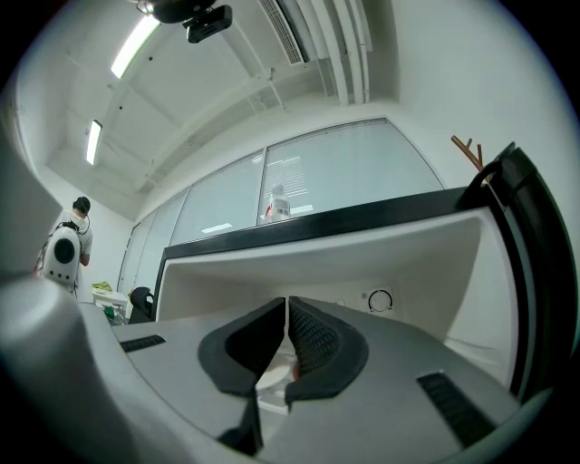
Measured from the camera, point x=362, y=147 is 76.3cm away.
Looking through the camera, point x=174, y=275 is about 16.9cm away.
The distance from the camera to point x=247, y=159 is 115.9cm.
